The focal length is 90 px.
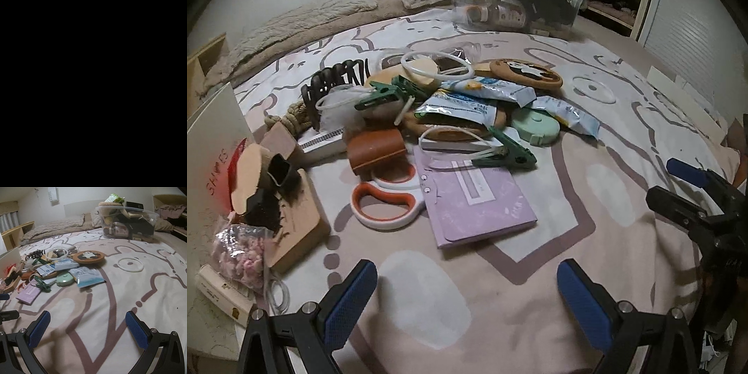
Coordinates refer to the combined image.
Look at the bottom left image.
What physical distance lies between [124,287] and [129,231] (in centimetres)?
42.3

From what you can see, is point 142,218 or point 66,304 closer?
point 66,304

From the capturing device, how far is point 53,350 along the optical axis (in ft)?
0.268

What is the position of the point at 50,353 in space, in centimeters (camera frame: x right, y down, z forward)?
(-5.7, 9.8, 7.8)

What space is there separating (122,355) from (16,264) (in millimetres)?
541

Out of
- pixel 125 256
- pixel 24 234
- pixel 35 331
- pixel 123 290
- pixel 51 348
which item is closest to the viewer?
pixel 35 331

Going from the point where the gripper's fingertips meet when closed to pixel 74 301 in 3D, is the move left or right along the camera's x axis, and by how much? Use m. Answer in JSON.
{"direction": "left", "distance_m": 0.029}

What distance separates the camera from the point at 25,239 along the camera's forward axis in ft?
2.563

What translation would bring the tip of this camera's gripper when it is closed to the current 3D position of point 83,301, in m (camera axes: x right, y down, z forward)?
(-0.012, -0.006, 0.028)

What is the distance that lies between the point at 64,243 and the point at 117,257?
1.225 feet

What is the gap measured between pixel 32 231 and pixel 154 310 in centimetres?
120.9

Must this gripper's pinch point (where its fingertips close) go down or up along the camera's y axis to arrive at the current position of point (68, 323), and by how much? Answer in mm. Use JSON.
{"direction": "down", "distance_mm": 21}

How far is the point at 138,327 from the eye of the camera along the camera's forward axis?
73mm

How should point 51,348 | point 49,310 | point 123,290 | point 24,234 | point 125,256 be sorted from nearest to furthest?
point 51,348 → point 49,310 → point 123,290 → point 125,256 → point 24,234

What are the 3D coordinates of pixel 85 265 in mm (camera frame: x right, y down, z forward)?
(-21, -43, 245)

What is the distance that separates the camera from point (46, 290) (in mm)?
185

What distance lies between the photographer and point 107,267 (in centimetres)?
23.8

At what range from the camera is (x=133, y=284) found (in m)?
0.175

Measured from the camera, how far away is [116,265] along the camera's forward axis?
0.242 m

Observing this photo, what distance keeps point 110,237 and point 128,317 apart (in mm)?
505

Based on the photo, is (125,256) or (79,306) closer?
(79,306)

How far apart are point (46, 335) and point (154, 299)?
19.4 cm

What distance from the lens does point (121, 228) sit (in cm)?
43.4

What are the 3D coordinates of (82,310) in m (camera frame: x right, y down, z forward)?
(-0.018, 0.050, 0.138)

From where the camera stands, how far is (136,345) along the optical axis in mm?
80

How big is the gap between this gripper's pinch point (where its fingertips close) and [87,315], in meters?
0.010

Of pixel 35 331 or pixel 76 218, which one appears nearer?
pixel 35 331
